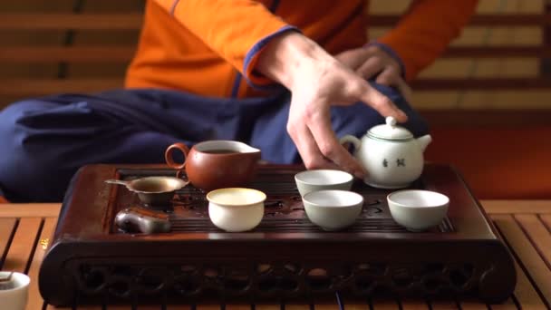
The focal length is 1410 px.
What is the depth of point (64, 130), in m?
1.852
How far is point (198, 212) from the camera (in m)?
1.497
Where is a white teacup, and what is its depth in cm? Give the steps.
Location: (333, 208)
Edges: (304, 208), (361, 208)
Apparent size = 361 - 304 = 57 px
Physical size: about 5.7 cm
Depth = focal length * physical size / apparent size = 1410 * 5.7 / 57 = 141.0 cm
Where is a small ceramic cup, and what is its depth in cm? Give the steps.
Location: (418, 208)
Edges: (389, 207), (447, 209)
Apparent size = sqrt((447 - 389)^2 + (209 - 207)^2) = 58 px
Physical size: about 5.9 cm
Depth = focal length * physical size / apparent size = 1410 * 5.9 / 58 = 143.4 cm
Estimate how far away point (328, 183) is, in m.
1.530
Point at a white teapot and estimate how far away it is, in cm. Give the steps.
Location: (390, 155)
Edges: (340, 140), (423, 164)
Apparent size = sqrt((423 - 340)^2 + (164 - 140)^2) = 86 px
Physical size: about 9.8 cm
Depth = focal length * physical size / apparent size = 1410 * 9.8 / 86 = 160.7 cm
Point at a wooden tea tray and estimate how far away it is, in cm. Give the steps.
Location: (267, 247)
Edges: (50, 247), (507, 251)
Apparent size = sqrt((507 - 50)^2 + (251 - 247)^2) = 457 px
Physical size: about 45.9 cm
Depth = focal length * physical size / apparent size = 1410 * 45.9 / 457 = 141.6 cm
